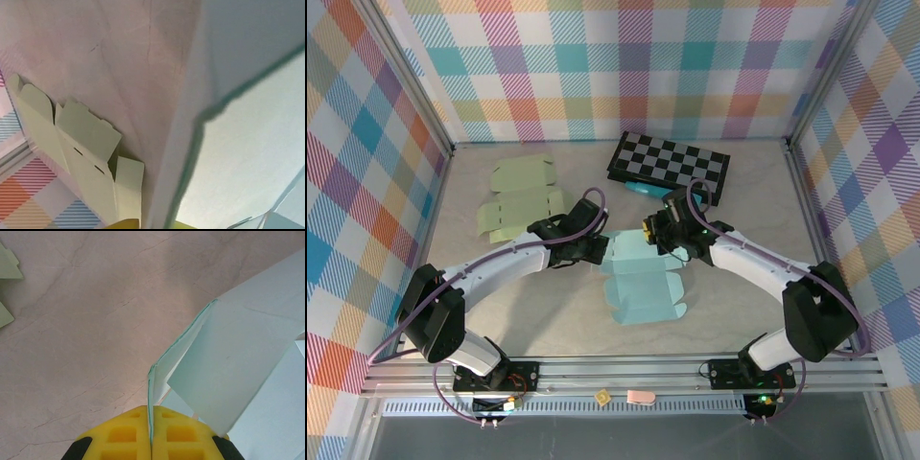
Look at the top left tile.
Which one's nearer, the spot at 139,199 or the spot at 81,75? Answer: The spot at 81,75.
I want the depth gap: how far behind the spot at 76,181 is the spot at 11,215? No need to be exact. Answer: 0.21 m.
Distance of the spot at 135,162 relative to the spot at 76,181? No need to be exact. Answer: 0.20 m.
